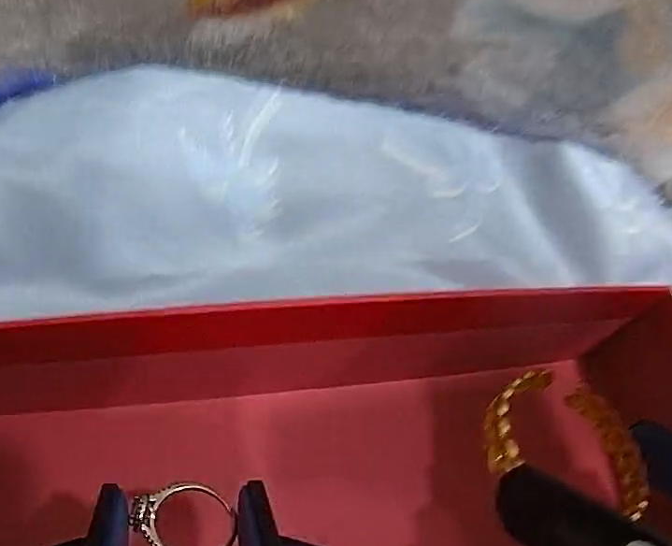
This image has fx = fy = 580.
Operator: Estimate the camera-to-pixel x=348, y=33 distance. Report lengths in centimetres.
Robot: Approximately 18.9 cm
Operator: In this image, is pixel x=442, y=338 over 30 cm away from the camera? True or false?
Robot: False
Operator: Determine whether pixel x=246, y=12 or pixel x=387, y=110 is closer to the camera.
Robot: Pixel x=246, y=12
